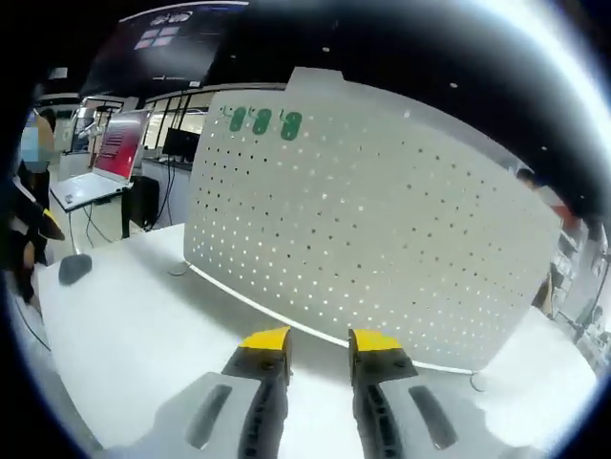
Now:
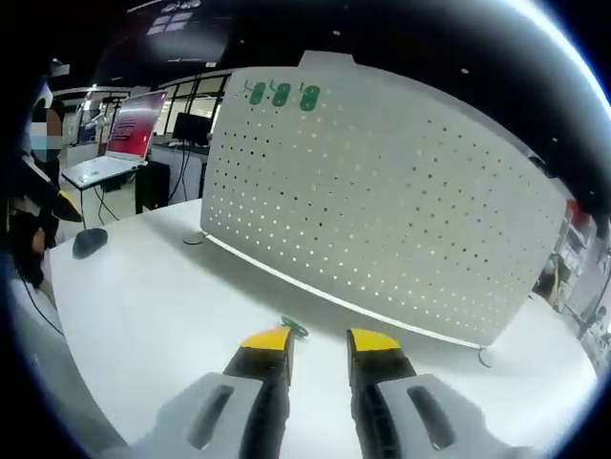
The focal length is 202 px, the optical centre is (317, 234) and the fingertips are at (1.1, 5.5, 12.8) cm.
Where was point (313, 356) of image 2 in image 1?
[301, 391]
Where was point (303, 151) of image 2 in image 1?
[284, 184]
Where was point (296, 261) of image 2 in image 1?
[280, 297]
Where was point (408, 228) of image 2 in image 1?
[395, 259]
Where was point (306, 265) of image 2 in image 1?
[291, 302]
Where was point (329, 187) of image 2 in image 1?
[312, 224]
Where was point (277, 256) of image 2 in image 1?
[261, 292]
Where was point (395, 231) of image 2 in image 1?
[382, 264]
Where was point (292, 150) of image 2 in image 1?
[273, 183]
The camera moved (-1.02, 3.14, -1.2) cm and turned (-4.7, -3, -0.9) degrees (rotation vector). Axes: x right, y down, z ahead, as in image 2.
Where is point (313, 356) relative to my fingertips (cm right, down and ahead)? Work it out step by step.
In image 1: (301, 391)
Lens distortion: too large to triangulate
Depth ≈ 23.2 cm
Right of the camera ≈ -0.5 cm
Down from the camera ≈ 16.0 cm
Offset = (right, down, depth) - fingertips = (-0.5, 16.0, 23.2) - (1.1, 5.5, 12.8) = (-1.6, 10.5, 10.4) cm
Between the fingers? no
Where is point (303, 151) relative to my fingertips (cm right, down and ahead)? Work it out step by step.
In image 1: (284, 184)
Lens distortion: too large to triangulate
Depth ≈ 29.1 cm
Right of the camera ≈ -2.2 cm
Down from the camera ≈ -12.8 cm
Offset = (right, down, depth) - fingertips = (-2.2, -12.8, 29.1) - (1.1, 5.5, 12.8) = (-3.3, -18.3, 16.3) cm
Between the fingers? no
